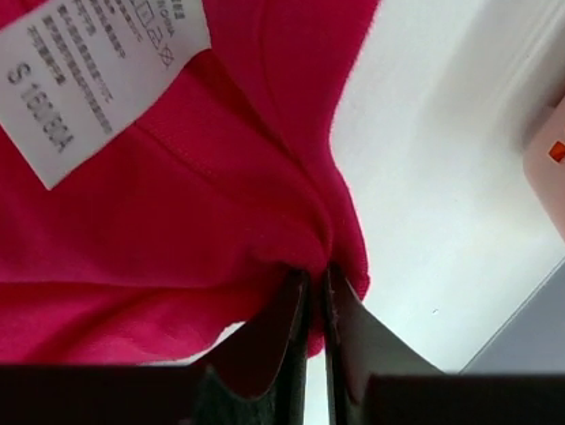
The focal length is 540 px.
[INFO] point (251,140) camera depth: 5.2 in
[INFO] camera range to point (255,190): 5.4 in
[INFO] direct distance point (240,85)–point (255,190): 1.0 in
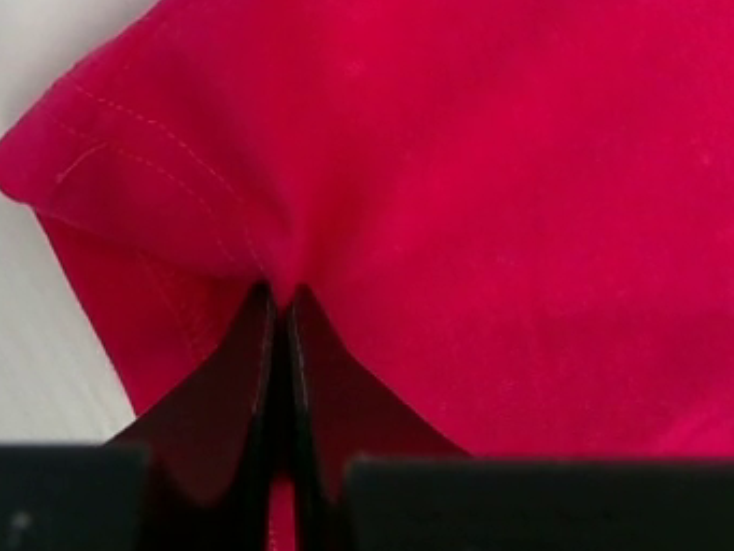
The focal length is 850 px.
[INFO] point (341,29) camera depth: 5.7 in
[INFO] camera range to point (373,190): 5.9 in
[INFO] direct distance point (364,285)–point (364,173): 0.8 in
